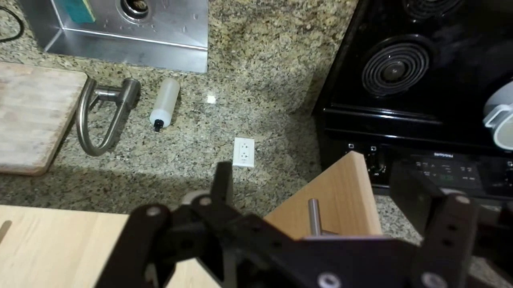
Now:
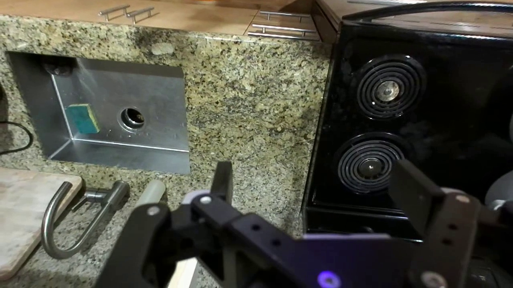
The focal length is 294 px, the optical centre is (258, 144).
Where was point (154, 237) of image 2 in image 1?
on the gripper
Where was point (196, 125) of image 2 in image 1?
[218, 19]
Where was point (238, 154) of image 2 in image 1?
[260, 53]
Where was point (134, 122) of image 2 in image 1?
[134, 11]
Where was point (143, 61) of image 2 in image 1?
out of view
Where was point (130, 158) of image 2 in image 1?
[136, 54]
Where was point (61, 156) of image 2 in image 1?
[56, 49]
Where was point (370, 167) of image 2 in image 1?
[393, 71]
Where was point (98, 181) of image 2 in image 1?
[105, 78]
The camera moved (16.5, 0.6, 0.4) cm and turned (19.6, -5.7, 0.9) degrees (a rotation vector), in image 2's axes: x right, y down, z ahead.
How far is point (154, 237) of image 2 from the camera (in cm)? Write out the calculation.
Same point in image 1: it moves with the camera, so can't triangulate
Estimated depth ≈ 9.3 cm
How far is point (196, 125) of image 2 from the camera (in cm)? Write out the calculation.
Same point in image 1: (218, 19)
Lens distortion: small
With the camera's turn undone = (218, 19) rotated by (-19.6, 5.7, -0.9) degrees = (249, 127)
Disparity in x = 249 − 196 = 53 px
Pixels from centre = 249 − 258 = -9 px
Depth = (focal length × move right − pixels from centre × move ahead) / disparity = (294 × 16.5 − (-9) × 0.4) / 53 = (4851 − (-3.6)) / 53 = 4854.6 / 53 = 91.6 cm
